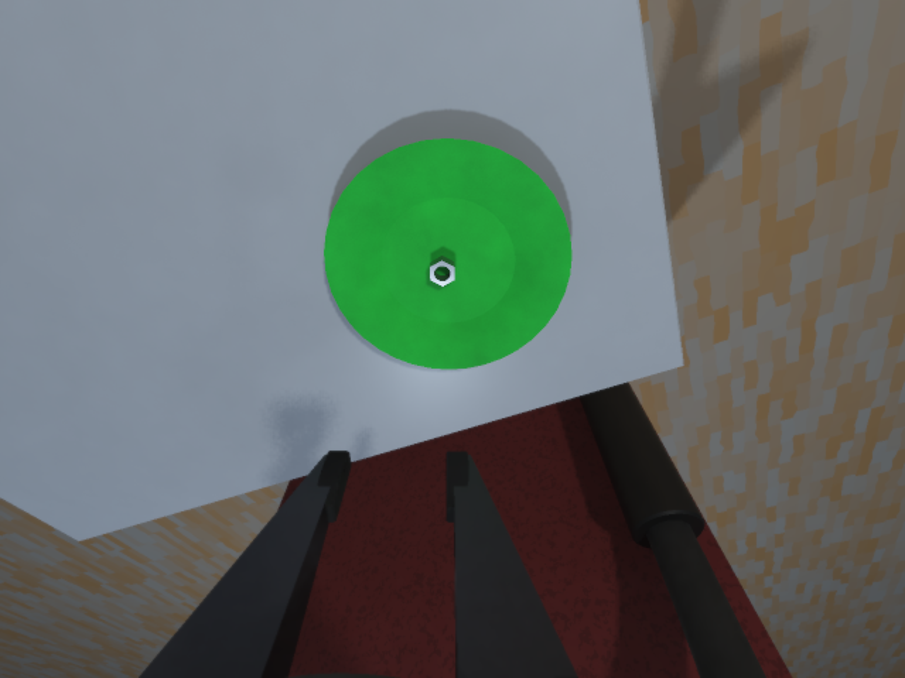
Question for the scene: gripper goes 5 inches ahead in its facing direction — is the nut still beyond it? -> Yes.
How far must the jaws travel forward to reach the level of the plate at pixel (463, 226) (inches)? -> 8.1 inches.
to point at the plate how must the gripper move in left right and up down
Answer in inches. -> 1.1 inches to the right, then 1.1 inches up.
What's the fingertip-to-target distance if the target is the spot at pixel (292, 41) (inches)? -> 10.1 inches.
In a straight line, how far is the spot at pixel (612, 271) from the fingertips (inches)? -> 10.2 inches.
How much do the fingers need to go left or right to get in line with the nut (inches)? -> 0.4 inches to the right.
